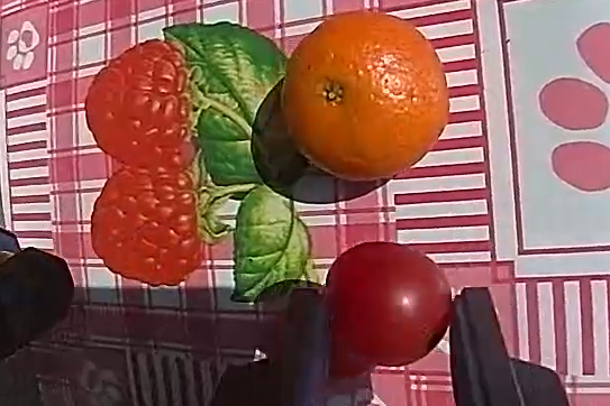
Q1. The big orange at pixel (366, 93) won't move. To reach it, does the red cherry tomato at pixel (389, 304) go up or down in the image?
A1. up

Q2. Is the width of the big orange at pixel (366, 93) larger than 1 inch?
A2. yes

